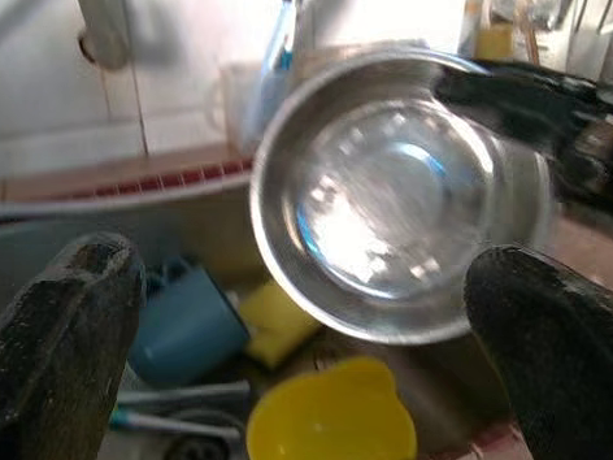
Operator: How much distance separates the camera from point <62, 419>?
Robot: 6.5 cm
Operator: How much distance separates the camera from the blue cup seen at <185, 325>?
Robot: 41.6 cm
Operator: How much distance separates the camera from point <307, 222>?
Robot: 29.1 cm
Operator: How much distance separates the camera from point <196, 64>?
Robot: 50.6 cm
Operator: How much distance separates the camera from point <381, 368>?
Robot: 38.9 cm
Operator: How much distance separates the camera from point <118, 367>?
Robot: 8.9 cm
